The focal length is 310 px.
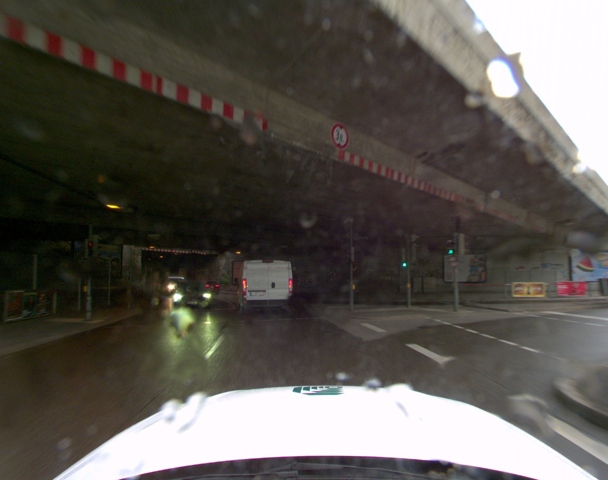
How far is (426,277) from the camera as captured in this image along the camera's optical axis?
95.3 ft

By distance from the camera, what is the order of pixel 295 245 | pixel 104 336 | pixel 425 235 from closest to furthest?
pixel 104 336
pixel 425 235
pixel 295 245

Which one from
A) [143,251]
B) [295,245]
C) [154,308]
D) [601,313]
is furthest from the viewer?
[143,251]

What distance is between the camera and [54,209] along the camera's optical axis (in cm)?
1627

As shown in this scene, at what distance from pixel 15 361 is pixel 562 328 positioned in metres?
12.0

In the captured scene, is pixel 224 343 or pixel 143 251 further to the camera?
pixel 143 251

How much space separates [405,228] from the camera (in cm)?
1747

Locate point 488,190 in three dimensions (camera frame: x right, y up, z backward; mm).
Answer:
(7711, 1997, -12721)

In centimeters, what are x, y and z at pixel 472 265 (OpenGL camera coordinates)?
(1595, -242, -2827)

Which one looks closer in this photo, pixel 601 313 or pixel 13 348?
pixel 13 348

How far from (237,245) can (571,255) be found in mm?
29471

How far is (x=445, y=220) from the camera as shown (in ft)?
48.9

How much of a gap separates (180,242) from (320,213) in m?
15.6

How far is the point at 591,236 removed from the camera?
25.9 meters

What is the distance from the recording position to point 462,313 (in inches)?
429

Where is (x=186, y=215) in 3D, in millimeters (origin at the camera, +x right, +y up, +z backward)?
(-5599, 1127, -15035)

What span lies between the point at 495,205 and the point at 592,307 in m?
5.37

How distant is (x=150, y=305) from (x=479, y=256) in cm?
2751

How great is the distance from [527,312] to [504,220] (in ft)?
17.4

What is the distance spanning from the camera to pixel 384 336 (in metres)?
6.94

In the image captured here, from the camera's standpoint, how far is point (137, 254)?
32.2 metres

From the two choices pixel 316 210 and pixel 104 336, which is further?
pixel 316 210

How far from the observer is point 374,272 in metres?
30.9
